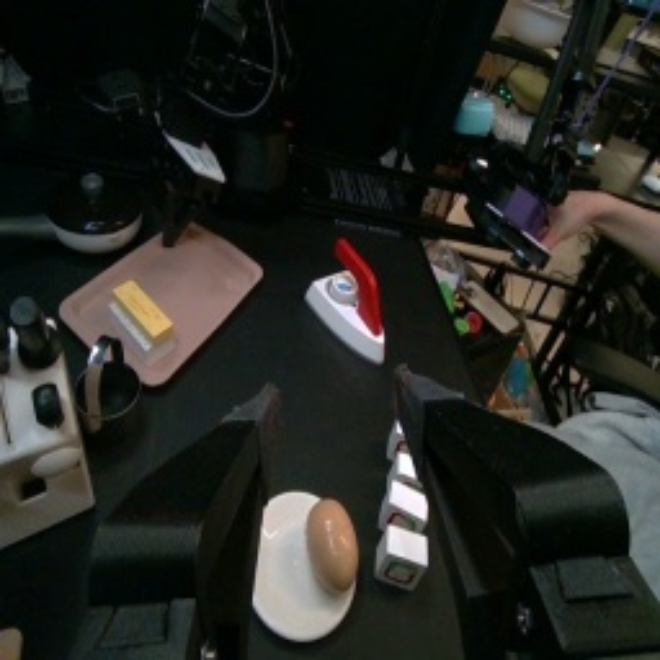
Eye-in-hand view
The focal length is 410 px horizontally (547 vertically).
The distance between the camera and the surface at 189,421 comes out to 38.6 centimetres.
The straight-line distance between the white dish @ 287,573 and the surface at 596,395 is 69.4 centimetres.
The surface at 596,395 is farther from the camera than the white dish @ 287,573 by 43.9 centimetres.
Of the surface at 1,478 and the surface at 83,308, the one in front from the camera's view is the surface at 1,478.
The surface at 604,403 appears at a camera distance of 73.5 centimetres.
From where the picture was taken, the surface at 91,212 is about 48.0 centimetres away.
